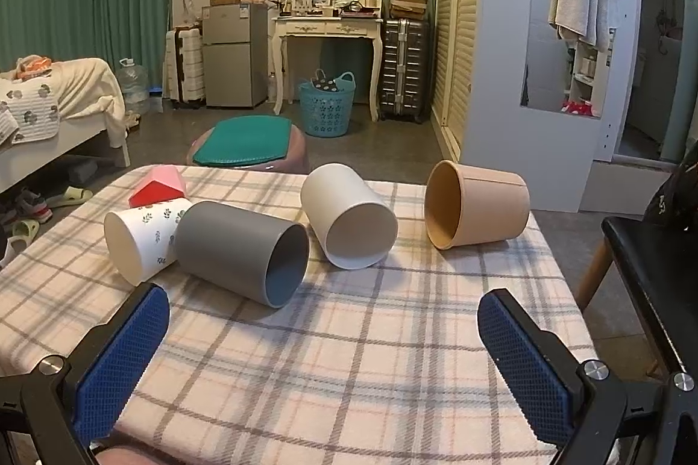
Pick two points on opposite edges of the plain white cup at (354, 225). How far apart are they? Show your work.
Real span ≈ 11.0 cm
Edges: (324, 165), (374, 263)
Span in the image = √((374 - 324)² + (263 - 165)²) = 110 px
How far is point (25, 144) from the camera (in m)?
1.064
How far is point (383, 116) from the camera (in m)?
2.581
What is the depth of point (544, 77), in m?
1.218
